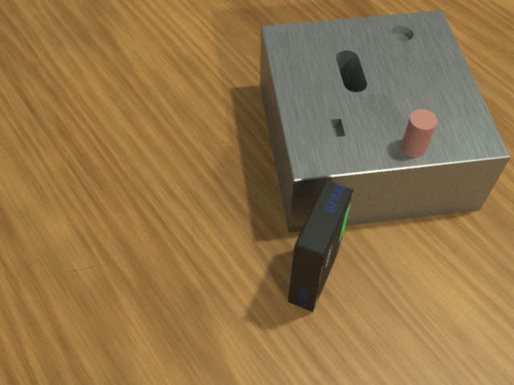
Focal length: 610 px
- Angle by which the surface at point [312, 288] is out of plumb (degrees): 0
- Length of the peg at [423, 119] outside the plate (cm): 2
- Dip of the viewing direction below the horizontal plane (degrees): 56
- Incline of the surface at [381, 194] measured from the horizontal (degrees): 90
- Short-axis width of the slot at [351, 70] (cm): 1
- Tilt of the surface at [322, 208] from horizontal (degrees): 0
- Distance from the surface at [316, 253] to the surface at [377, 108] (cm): 9
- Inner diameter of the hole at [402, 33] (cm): 1
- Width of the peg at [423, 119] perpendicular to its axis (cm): 1
